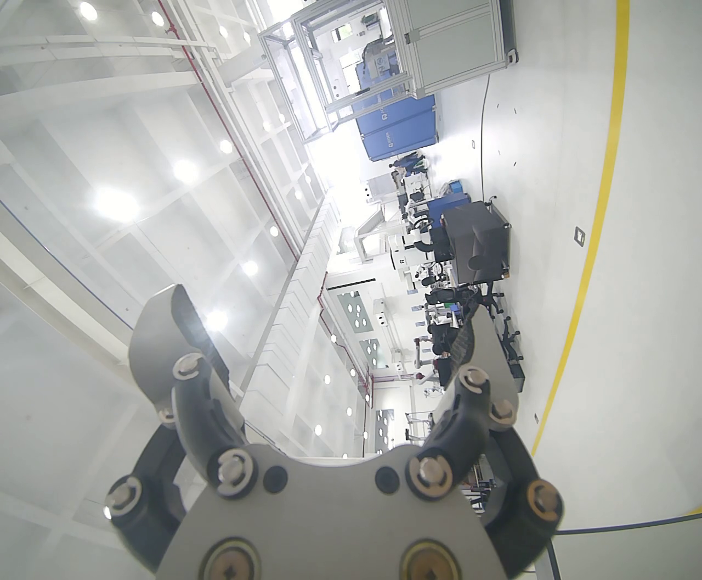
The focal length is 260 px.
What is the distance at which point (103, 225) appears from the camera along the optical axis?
3020 millimetres

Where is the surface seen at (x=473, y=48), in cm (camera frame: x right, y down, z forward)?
(95.9, -170.9, 170.9)

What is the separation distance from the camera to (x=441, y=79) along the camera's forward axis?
185.5 cm

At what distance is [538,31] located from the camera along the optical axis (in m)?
1.371

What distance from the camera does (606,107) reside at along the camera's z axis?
106.5cm

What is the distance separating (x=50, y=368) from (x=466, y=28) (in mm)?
4444

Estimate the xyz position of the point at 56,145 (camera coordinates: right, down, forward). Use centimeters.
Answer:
(-314.0, -164.6, 263.8)

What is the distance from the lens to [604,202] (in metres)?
1.248

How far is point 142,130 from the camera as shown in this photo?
12.505 ft

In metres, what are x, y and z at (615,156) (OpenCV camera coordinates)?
(1.294, -0.633, 1.103)

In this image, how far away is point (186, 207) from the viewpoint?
171.23 inches

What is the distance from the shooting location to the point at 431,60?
178.7 cm

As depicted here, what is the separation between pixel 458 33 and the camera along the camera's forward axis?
166.6 cm
